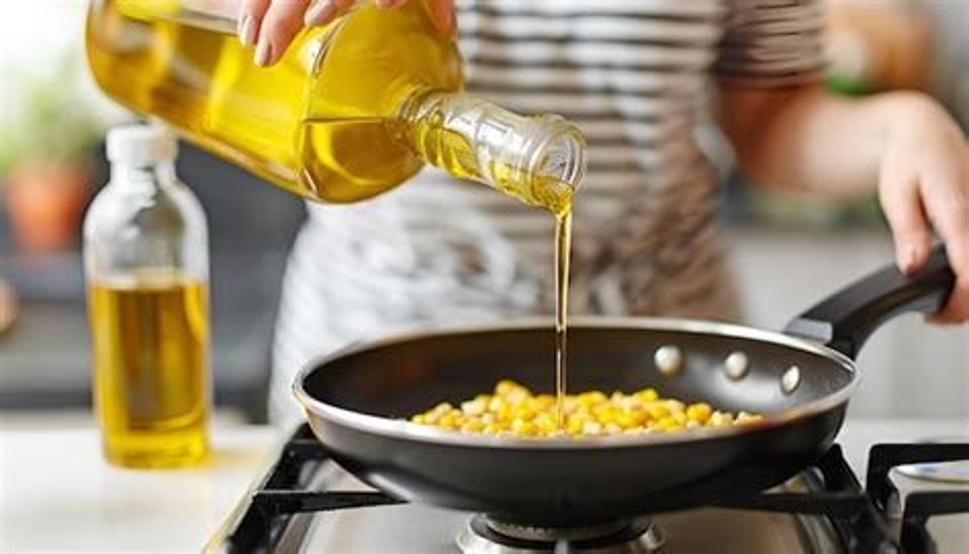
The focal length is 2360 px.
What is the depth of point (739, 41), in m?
1.624
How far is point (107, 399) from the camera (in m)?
1.384
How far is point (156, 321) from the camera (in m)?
1.378
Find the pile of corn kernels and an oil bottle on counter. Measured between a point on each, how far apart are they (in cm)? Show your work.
Pile of corn kernels: pixel (579, 413), depth: about 127.0 cm
Oil bottle on counter: pixel (150, 307), depth: about 137.6 cm
Offset in the image plane: about 25.2 cm
Depth offset = 137.6 - 127.0 = 10.6 cm
Distance = sqrt(offset in the image plane^2 + depth offset^2) = sqrt(25.2^2 + 10.6^2) = 27.3 cm
